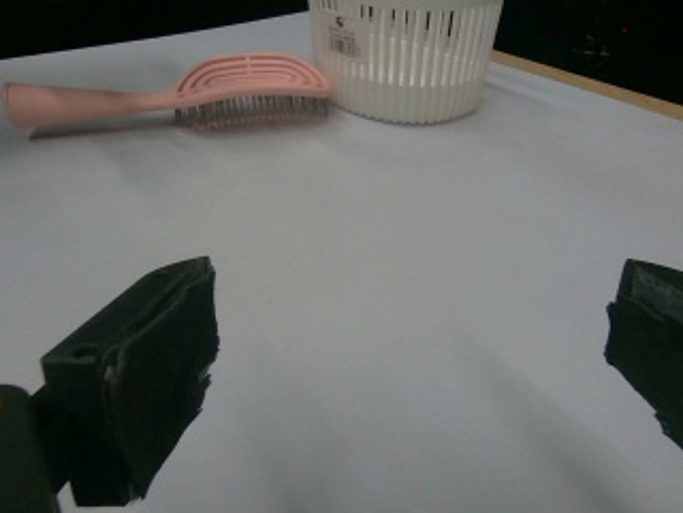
distance from point (632, 482) to point (562, 492) (m):
0.025
point (144, 152) compared to point (7, 199), nearer:
point (7, 199)
closer: point (28, 308) or point (592, 201):
point (28, 308)
range to point (227, 259) (m):
0.238
distance camera to point (562, 492) (m):
0.145
distance from point (7, 199) to point (592, 201) (m):
0.351
